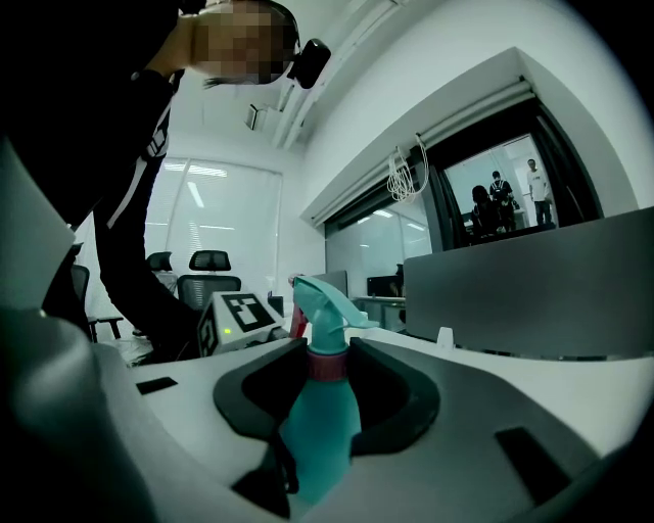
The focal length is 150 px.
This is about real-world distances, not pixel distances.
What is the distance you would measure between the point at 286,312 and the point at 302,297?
100.2 centimetres

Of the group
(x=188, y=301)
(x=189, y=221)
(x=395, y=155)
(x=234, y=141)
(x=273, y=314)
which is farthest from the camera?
(x=234, y=141)

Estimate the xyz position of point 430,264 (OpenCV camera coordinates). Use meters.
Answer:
(0.279, 0.001, 0.377)

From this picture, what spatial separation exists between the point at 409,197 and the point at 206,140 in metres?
2.429

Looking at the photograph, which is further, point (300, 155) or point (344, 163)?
point (300, 155)

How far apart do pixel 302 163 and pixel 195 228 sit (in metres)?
1.594

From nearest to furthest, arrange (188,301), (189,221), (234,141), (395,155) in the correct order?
1. (395,155)
2. (188,301)
3. (189,221)
4. (234,141)

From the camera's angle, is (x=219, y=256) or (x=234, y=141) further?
(x=234, y=141)

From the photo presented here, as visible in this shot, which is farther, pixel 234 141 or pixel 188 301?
pixel 234 141

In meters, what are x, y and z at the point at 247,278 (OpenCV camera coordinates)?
(-0.855, 0.157, 1.535)

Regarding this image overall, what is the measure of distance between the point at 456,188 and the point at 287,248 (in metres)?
1.664

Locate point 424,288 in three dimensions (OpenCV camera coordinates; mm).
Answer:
(270, 70, 390)

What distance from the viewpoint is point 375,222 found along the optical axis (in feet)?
5.515

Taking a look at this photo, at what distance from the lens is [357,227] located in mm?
1873

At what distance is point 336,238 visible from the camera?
197.1 cm

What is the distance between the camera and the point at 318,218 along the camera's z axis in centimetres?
176.8

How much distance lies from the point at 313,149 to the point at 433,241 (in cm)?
177.4

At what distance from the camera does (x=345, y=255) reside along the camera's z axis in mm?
1961

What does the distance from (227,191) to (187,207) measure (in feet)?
1.592

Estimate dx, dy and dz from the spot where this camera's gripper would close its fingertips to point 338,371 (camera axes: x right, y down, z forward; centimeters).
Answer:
(1.4, 1.8, -1.7)

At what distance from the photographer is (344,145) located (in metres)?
1.038

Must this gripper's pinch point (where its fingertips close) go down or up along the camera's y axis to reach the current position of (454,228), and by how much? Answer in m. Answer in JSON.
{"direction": "up", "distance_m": 0.257}

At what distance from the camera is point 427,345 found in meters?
0.352

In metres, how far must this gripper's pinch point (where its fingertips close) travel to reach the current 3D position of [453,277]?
0.379

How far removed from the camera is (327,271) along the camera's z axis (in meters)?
1.910

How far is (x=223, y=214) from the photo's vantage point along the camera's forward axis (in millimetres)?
1478

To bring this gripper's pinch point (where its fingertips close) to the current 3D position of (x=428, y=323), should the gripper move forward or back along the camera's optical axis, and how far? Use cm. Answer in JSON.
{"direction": "forward", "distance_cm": 26.5}
